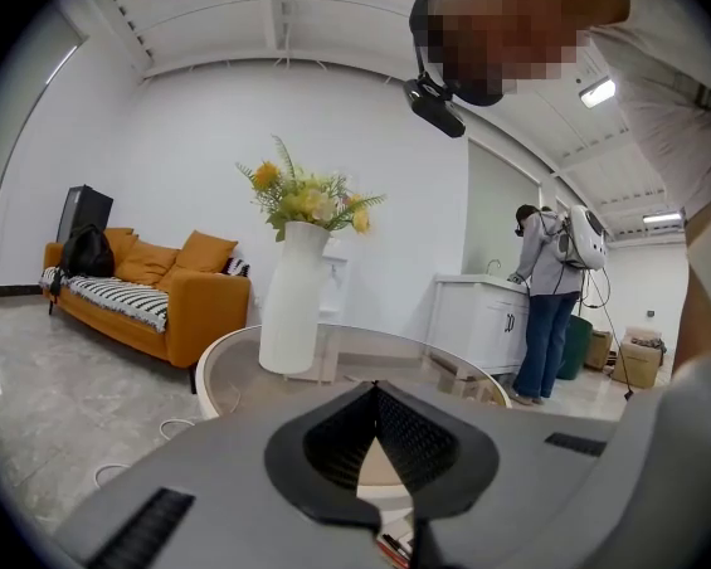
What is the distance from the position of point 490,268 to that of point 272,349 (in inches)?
71.71

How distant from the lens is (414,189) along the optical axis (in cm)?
144.1

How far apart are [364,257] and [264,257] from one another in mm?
723

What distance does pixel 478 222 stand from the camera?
1621 millimetres

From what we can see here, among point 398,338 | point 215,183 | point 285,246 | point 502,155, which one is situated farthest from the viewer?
point 502,155

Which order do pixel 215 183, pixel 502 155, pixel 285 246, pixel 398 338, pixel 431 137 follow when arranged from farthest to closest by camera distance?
1. pixel 502 155
2. pixel 431 137
3. pixel 215 183
4. pixel 398 338
5. pixel 285 246

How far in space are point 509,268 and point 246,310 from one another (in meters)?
2.52

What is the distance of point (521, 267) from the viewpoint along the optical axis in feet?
3.32

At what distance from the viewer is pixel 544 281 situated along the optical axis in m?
0.86

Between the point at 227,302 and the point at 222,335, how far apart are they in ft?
0.62

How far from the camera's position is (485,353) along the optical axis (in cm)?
102.9

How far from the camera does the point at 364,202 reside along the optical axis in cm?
28.2

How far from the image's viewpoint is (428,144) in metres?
1.46

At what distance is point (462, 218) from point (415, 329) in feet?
3.57

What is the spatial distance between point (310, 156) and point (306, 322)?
150.8 cm

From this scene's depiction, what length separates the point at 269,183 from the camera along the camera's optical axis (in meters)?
0.27

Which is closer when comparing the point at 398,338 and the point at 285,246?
the point at 285,246

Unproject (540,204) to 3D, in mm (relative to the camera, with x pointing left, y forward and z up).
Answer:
(-2557, 1828, 1137)

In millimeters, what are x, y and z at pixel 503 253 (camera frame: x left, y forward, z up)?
(-1593, 1682, 338)

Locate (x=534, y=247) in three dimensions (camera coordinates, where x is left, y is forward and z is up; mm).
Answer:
(-1139, 907, 243)

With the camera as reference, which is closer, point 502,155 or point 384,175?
point 384,175

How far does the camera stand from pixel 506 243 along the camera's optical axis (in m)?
1.69
